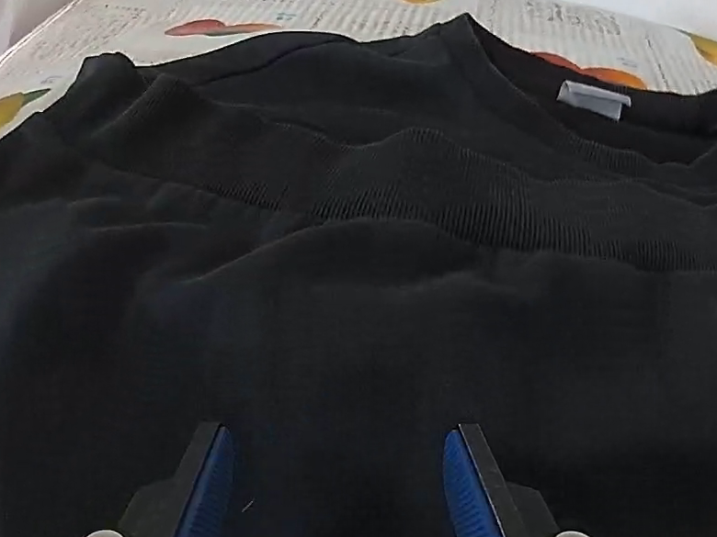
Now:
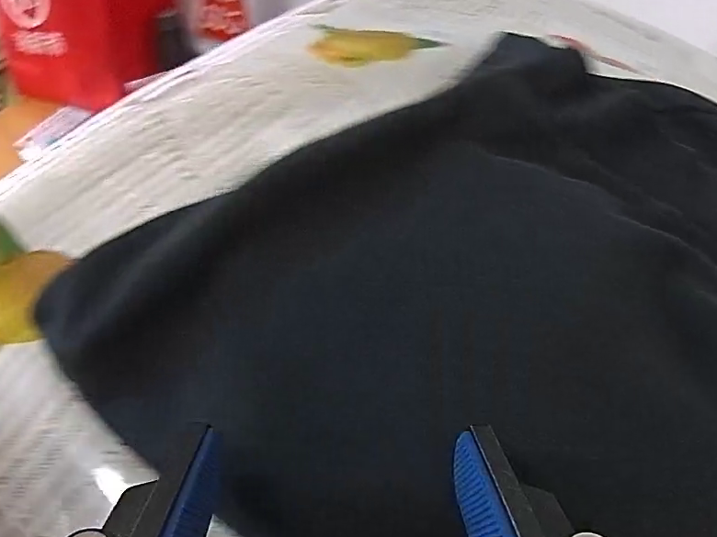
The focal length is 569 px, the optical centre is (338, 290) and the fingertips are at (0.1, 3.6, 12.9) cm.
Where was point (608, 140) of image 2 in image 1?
[130, 143]
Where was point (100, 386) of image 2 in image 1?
out of view
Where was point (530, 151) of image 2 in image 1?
[58, 186]
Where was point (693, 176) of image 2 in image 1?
[241, 134]
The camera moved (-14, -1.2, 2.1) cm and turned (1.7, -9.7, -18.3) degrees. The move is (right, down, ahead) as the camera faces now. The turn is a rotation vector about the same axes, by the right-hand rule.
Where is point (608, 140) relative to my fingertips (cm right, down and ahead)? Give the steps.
Match in image 1: (130, 143)
Lens distortion: too large to triangulate
Depth ≈ 22.4 cm
Right of the camera ≈ 11.9 cm
Down from the camera ≈ -6.6 cm
Offset = (right, down, depth) − fingertips = (11.9, -6.6, 22.4) − (0.1, 3.6, 12.9) = (11.8, -10.2, 9.5) cm
If I closed now, would that point be between the fingertips? no
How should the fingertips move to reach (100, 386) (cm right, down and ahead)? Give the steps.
Match in image 1: out of view, so can't triangulate
Depth ≈ 14.6 cm
Right of the camera ≈ -6.6 cm
Down from the camera ≈ 2.7 cm
Offset = (right, down, depth) − fingertips = (-6.6, 2.7, 14.6) − (0.1, 3.6, 12.9) = (-6.7, -0.9, 1.7) cm
If I closed now, would that point be between the fingertips? no
